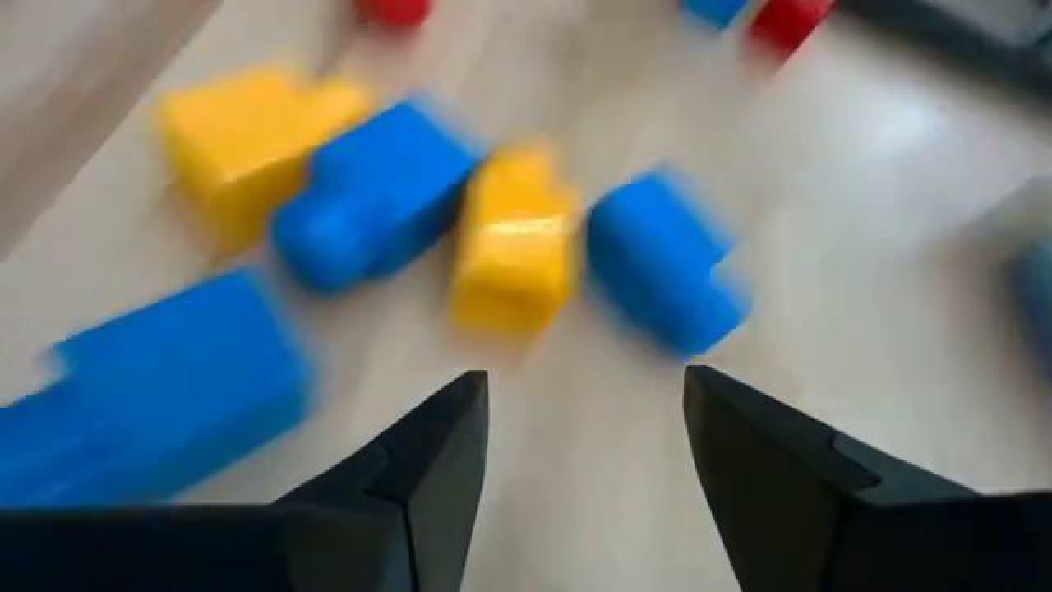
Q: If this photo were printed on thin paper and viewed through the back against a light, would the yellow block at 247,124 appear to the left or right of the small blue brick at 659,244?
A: right
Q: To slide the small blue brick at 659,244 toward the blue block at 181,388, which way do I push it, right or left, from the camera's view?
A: left
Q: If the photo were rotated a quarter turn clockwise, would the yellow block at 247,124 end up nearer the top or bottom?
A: top
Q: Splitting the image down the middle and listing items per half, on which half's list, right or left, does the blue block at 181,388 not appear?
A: right
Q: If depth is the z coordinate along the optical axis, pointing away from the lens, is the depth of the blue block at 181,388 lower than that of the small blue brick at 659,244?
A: yes
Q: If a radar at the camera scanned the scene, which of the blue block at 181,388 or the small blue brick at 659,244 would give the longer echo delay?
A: the small blue brick
